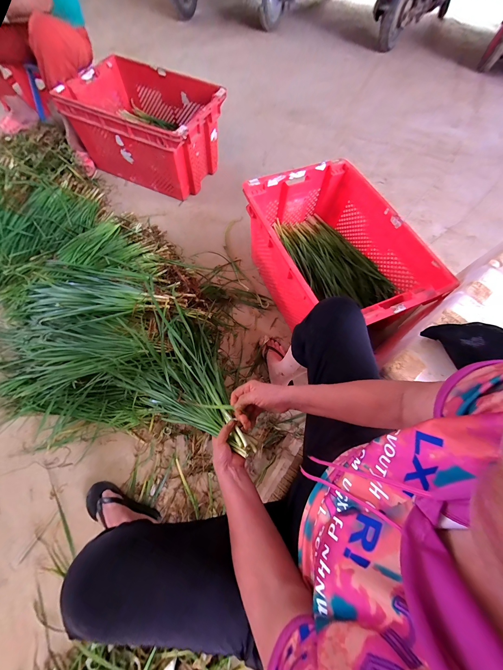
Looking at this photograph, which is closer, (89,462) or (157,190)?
(89,462)

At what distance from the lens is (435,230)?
48.23 inches

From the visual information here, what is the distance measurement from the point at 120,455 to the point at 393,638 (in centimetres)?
79.8

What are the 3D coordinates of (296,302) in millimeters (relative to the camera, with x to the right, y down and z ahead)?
(144, -104, 773)

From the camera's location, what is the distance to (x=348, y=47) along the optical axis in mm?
1515

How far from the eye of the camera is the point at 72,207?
1.001m

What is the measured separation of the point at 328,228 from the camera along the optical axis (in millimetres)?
991

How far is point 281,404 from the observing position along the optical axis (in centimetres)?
43.4

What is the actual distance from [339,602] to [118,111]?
5.454ft

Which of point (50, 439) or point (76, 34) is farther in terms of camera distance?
point (76, 34)

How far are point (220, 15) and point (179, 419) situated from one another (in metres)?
2.418

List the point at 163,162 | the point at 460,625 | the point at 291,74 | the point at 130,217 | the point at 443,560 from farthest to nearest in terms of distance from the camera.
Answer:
the point at 291,74 → the point at 163,162 → the point at 130,217 → the point at 443,560 → the point at 460,625

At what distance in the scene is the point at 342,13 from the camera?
140.2cm

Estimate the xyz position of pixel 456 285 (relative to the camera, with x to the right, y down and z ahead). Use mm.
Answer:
(569, -138, 668)

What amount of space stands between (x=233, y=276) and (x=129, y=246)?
15.77 inches

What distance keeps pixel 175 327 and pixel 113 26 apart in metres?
2.282

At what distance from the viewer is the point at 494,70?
60.58 inches

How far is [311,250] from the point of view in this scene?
934 millimetres

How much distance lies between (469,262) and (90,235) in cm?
163.4

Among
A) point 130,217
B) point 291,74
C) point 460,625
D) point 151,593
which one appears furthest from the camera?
point 291,74

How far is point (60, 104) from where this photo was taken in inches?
35.98

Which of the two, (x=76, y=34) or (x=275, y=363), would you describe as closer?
(x=275, y=363)

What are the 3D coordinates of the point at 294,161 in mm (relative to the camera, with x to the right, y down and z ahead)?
(247, -990, 1372)
